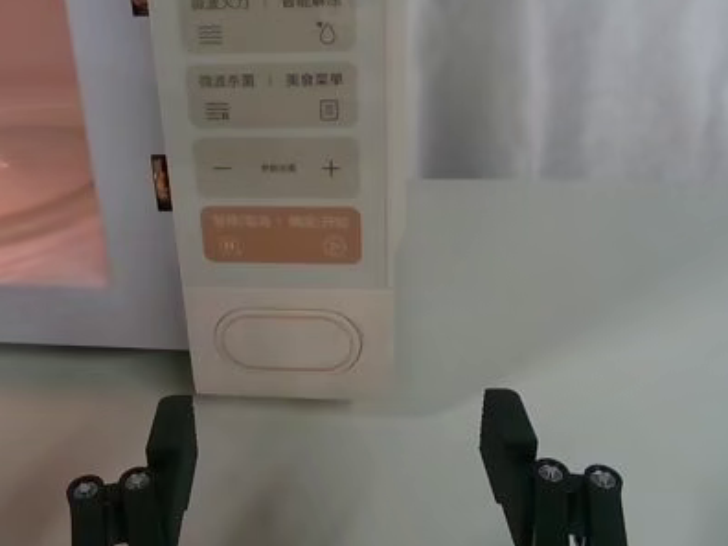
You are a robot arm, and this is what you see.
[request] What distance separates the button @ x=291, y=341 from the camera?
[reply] 28.4 centimetres
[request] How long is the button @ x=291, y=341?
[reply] 5.7 centimetres
